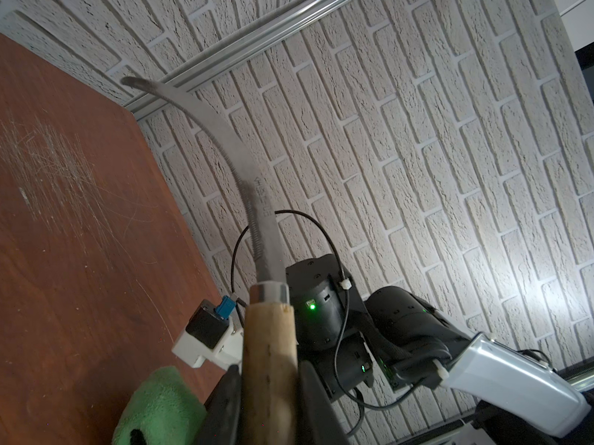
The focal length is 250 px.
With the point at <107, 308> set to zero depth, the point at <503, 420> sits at 8.7 cm.
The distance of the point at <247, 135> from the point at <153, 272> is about 36.5 cm.
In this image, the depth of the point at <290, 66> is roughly 57.9 cm.
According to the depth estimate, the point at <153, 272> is 35.2 cm from the camera.
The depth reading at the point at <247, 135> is 58.9 cm.
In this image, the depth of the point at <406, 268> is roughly 63.8 cm.
